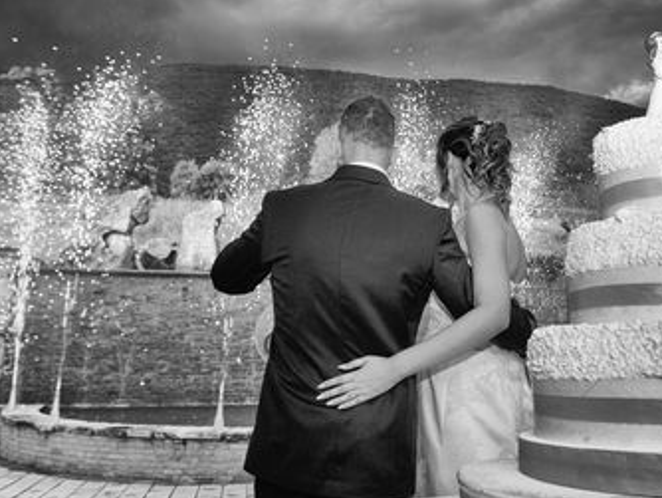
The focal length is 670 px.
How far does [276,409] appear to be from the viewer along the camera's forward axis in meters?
2.53

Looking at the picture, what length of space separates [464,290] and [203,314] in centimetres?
1491

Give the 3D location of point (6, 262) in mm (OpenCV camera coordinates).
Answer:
(-5971, 189, 13848)

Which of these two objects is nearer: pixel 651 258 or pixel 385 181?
pixel 651 258

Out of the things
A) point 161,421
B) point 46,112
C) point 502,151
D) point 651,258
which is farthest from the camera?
point 46,112

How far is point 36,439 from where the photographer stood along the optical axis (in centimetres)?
1059

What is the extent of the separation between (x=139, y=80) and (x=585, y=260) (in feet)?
200

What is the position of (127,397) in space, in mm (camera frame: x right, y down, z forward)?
(-4484, 3302, 16617)

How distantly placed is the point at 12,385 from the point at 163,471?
6.21 meters

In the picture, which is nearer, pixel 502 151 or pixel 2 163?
pixel 502 151

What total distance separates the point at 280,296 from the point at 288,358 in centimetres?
22

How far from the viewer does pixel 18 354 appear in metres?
14.3

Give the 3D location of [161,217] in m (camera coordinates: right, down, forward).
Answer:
(-6.08, -1.26, 26.06)

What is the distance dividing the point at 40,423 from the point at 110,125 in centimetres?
3746

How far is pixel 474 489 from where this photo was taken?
4.44ft

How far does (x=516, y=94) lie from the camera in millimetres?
58982

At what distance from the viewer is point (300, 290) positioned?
2.50 m

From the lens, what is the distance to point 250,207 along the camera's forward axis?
28196 millimetres

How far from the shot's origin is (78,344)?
1606 centimetres

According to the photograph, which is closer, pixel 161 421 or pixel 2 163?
pixel 161 421

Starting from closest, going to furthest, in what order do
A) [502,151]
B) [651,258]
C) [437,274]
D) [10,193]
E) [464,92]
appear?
[651,258] → [437,274] → [502,151] → [10,193] → [464,92]

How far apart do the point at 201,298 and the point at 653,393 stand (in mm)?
16128

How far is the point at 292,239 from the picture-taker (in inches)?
100
